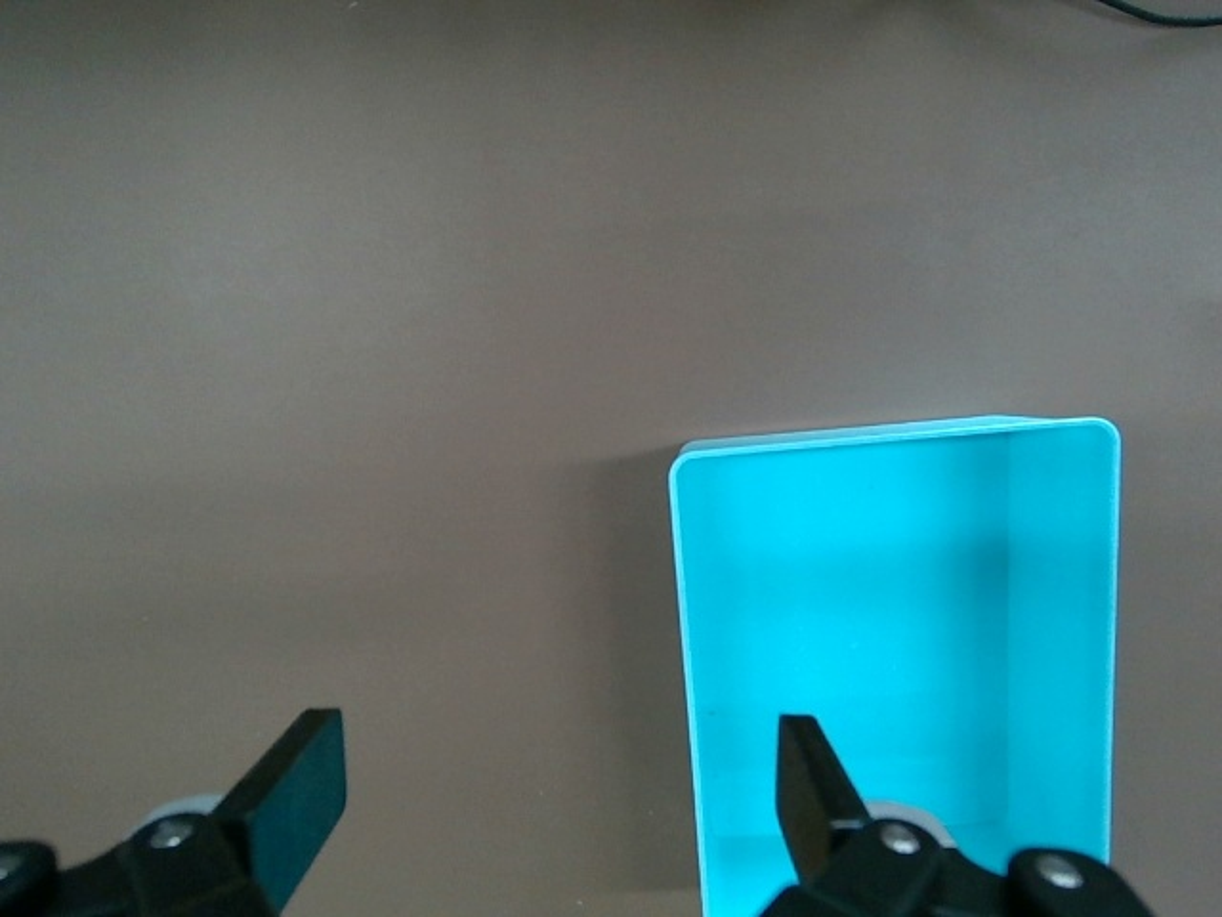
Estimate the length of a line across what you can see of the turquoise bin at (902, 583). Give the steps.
Physical size ~ 26.0 cm
Edge pixels: (687, 680), (1113, 646)
Size in pixels = sqrt((1113 - 687)**2 + (680 - 646)**2) = 427 px
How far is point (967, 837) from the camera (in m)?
0.54
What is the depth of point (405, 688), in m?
0.53
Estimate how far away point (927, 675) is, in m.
0.52
